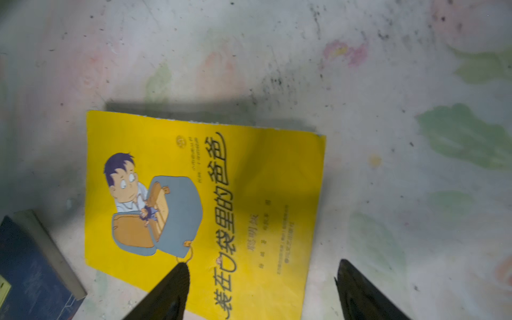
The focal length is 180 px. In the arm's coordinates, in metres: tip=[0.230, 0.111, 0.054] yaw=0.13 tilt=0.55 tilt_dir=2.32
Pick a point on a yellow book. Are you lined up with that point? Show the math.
Yellow book: at (201, 195)
Spot straight below the gripper: (271, 246)
Gap right in the picture ≈ -0.053 m
Gap up in the picture ≈ 0.029 m
Picture right, in the arm's axes = (cos(yaw), sin(yaw)) = (cos(0.13), sin(0.13)) = (0.992, 0.130)
Picture up, in the arm's axes = (-sin(yaw), cos(yaw)) = (-0.130, 0.992)
Move = gap right × picture right + gap up × picture up = -0.053 × (0.992, 0.130) + 0.029 × (-0.130, 0.992) = (-0.056, 0.022) m
New position = tip + move = (0.230, 0.111) + (-0.056, 0.022) = (0.174, 0.133) m
Distance to move = √((-0.056)² + 0.022²) = 0.060 m
Lined up (within 0.02 m)? 0.060 ≥ 0.02, so no
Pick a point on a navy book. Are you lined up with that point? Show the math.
Navy book: at (54, 302)
Spot straight below the gripper: (271, 246)
Gap right in the picture ≈ -0.261 m
Gap up in the picture ≈ -0.099 m
Picture right, in the arm's axes = (cos(yaw), sin(yaw)) = (cos(0.13), sin(0.13)) = (0.992, 0.130)
Picture up, in the arm's axes = (-sin(yaw), cos(yaw)) = (-0.130, 0.992)
Move = gap right × picture right + gap up × picture up = -0.261 × (0.992, 0.130) + (-0.099) × (-0.130, 0.992) = (-0.246, -0.132) m
New position = tip + move = (0.230, 0.111) + (-0.246, -0.132) = (-0.016, -0.021) m
Distance to move = √((-0.246)² + (-0.132)²) = 0.279 m
Lined up (within 0.02 m)? 0.279 ≥ 0.02, so no
